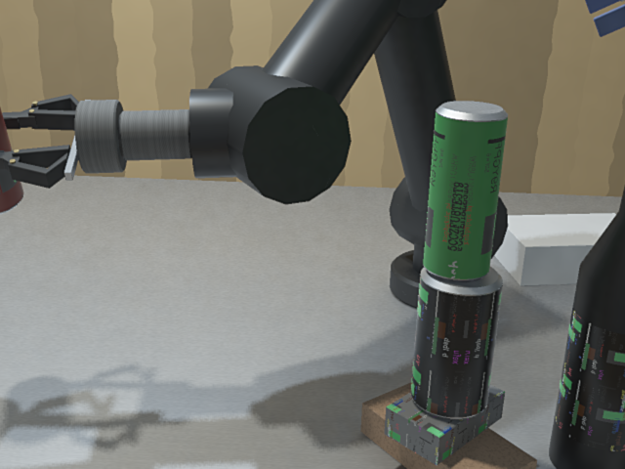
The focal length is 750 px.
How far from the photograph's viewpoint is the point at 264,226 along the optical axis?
47.27 inches

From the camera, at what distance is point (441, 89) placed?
83.4cm

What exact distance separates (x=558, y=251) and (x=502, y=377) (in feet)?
0.88

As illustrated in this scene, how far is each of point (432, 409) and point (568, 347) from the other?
0.13 metres

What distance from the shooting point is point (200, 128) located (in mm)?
639

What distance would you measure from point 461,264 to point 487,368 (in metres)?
0.10

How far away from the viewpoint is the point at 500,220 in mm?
923

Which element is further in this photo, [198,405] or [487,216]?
[198,405]

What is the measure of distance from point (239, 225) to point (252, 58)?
32.1cm

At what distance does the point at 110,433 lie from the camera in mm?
699

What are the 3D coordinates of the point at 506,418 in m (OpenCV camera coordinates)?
(0.190, 0.180, 0.732)

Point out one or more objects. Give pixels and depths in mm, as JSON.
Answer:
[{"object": "bottle", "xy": [619, 323], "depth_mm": 584}, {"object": "can", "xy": [464, 190], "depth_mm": 554}]

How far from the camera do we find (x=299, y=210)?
1.27m

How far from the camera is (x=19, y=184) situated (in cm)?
69.2

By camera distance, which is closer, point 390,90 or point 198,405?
point 198,405

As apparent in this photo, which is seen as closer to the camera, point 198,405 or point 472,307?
point 472,307

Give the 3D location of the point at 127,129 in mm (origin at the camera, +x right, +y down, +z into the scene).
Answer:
(-160, -91, 651)

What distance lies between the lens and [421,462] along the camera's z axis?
0.64 m
